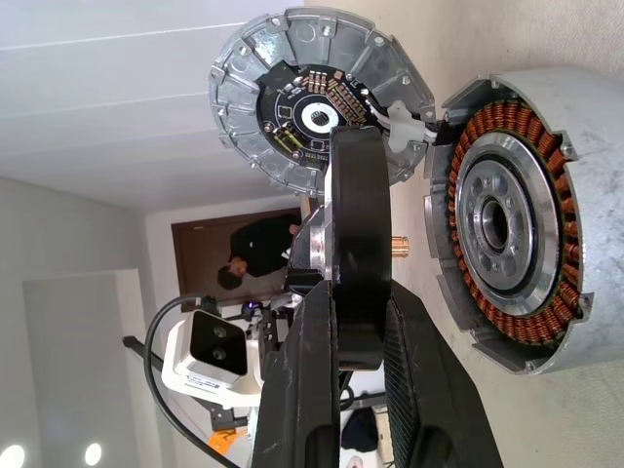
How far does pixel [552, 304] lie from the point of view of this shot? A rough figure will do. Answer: Roughly 11cm
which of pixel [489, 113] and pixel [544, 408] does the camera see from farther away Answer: Pixel [544, 408]
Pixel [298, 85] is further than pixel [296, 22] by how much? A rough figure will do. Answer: Roughly 2cm
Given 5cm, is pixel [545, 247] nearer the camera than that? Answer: No
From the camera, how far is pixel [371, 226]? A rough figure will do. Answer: Roughly 9cm
